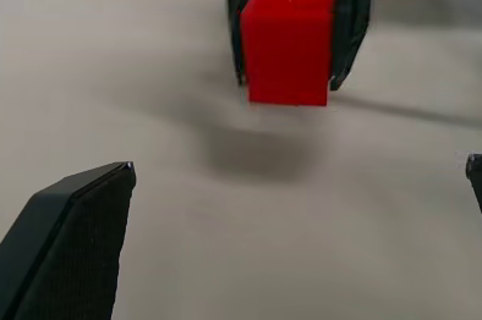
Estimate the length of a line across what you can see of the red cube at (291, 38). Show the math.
Real span ~ 3.4 cm
Edge pixels: (242, 36), (330, 41)
Apparent span = sqrt((330 - 242)**2 + (41 - 36)**2) = 88 px
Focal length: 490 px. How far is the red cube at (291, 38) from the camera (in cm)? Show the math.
Distance = focal length * real span / apparent span = 490 * 3.4 / 88 = 18.9 cm
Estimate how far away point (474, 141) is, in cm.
22.6
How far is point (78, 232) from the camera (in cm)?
7.3
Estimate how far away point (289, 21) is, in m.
0.179
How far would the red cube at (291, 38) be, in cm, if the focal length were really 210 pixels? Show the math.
Distance = focal length * real span / apparent span = 210 * 3.4 / 88 = 8.1 cm
